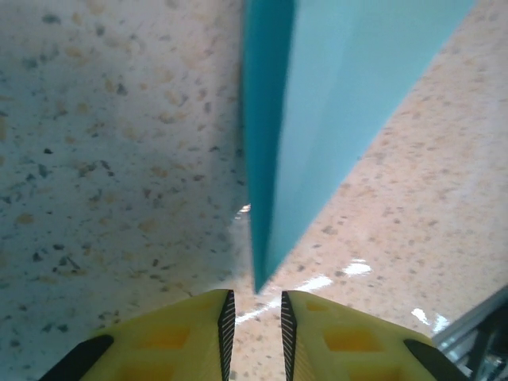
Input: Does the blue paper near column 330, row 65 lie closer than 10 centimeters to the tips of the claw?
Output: Yep.
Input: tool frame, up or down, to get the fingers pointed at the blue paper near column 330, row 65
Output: Up.
